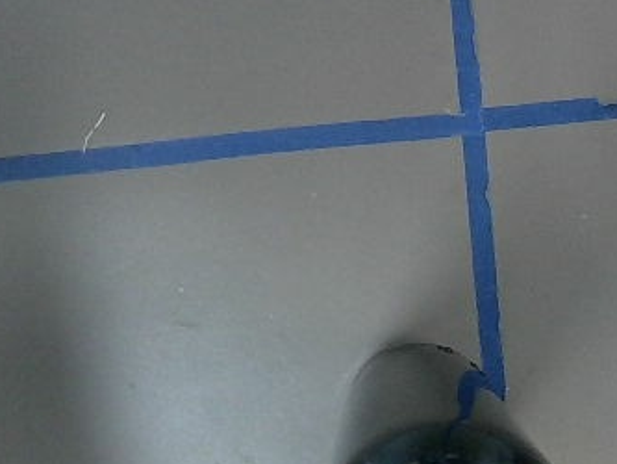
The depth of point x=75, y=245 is 379mm.
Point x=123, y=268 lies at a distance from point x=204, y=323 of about 41mm.
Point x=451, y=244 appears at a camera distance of 365mm.
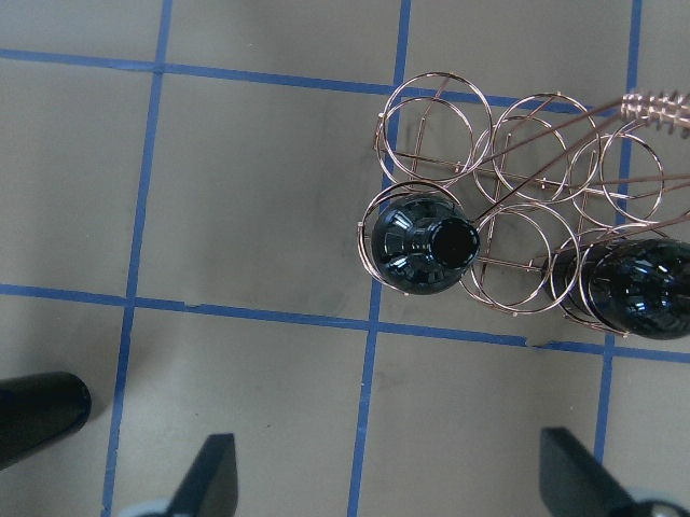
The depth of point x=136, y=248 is 501mm.
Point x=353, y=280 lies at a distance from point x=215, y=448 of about 369mm.
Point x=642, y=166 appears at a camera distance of 502mm.
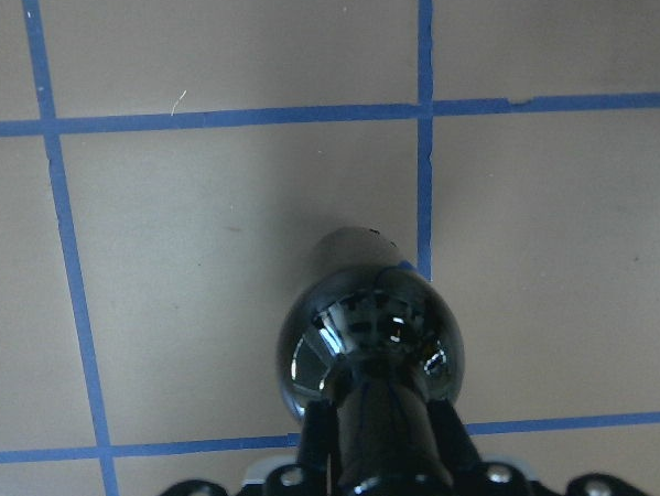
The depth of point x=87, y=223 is 347mm.
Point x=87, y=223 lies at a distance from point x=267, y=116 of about 142mm.
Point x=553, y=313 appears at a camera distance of 369mm.
